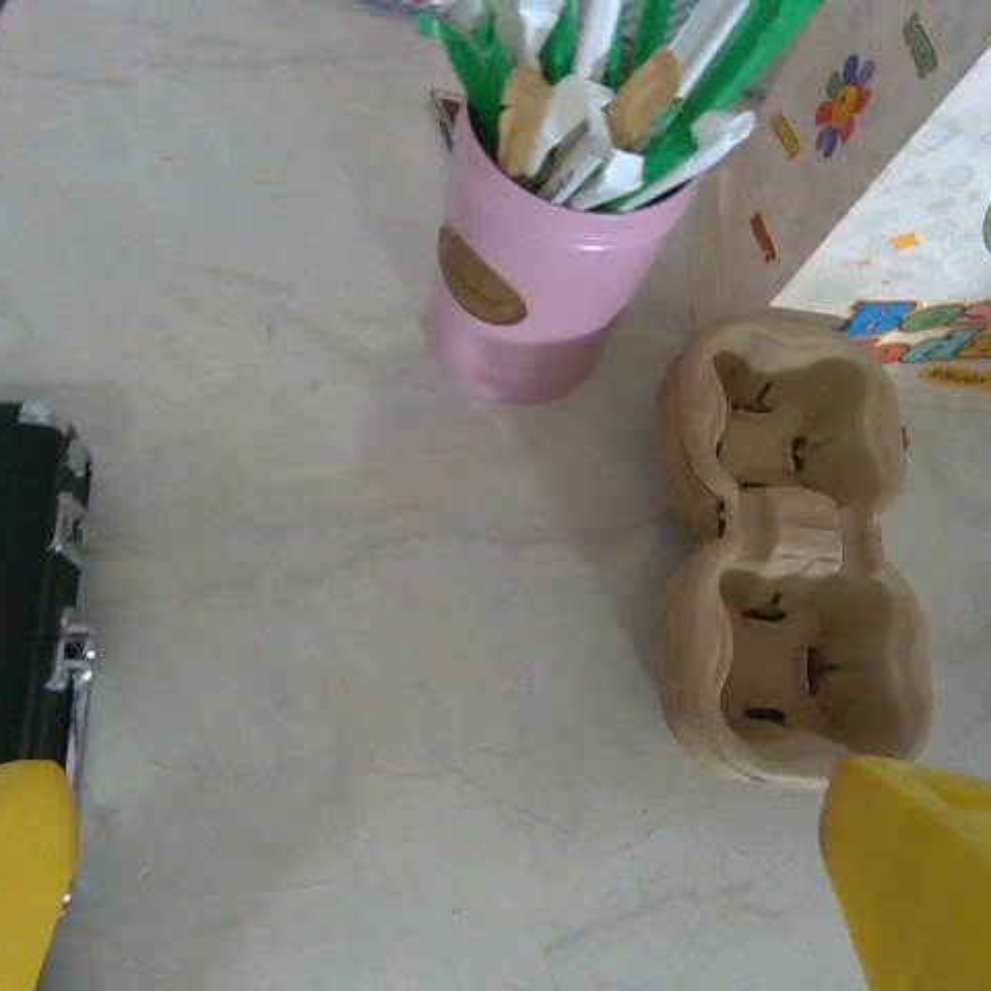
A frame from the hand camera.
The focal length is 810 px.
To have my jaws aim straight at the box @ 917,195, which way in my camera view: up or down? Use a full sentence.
In the camera picture, the jaws need to travel toward the box @ 917,195 by going up.

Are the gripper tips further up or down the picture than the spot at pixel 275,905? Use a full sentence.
The gripper tips are further up in the picture.

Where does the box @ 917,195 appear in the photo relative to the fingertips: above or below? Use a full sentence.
The box @ 917,195 appears above the fingertips in the photo.

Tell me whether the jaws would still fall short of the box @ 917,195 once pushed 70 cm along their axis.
no

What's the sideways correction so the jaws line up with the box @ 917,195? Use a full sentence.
The left-right offset of the box @ 917,195 with respect to the end effector is 19.1 cm right.

